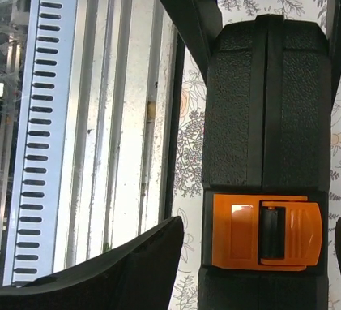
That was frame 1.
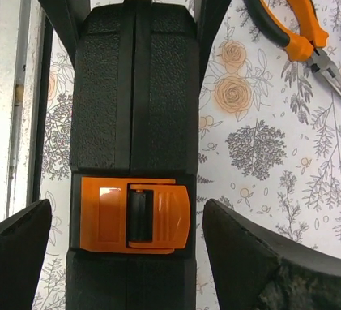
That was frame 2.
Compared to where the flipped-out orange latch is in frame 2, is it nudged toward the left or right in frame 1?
Right
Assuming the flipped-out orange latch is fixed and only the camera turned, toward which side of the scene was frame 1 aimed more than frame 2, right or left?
Left
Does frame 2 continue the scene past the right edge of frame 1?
Yes
